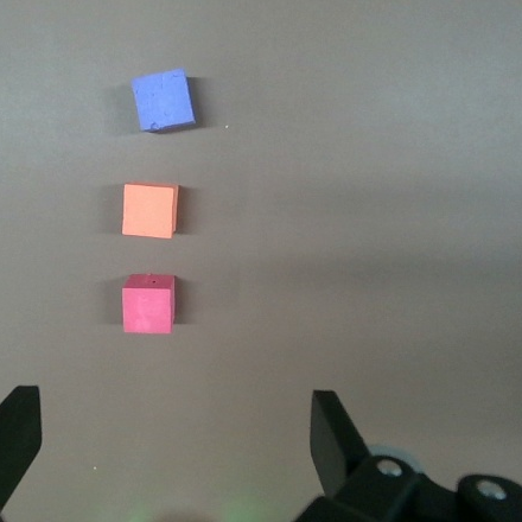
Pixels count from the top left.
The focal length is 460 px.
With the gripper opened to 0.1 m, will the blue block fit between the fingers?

Yes.

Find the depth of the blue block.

Approx. 0.520 m.

